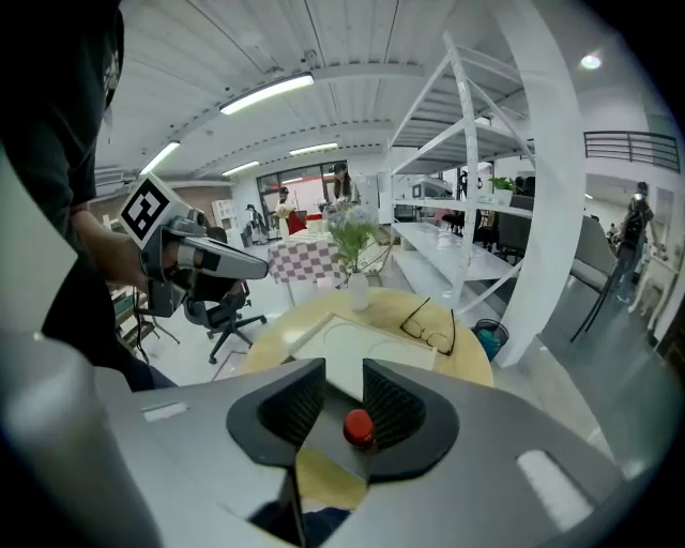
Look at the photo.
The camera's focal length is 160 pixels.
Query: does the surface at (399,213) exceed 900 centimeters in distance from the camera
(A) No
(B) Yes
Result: A
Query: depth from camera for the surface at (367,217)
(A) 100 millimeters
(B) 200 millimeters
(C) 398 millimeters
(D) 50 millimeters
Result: C
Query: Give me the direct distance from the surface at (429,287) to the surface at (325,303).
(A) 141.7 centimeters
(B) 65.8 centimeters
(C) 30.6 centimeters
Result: A
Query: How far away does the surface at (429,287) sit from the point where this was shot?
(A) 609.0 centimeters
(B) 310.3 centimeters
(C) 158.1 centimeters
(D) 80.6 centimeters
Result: C
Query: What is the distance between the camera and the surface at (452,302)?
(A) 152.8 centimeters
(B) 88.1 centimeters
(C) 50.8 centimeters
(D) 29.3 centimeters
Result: B
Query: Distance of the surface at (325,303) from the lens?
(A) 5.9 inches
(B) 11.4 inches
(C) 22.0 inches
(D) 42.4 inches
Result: C
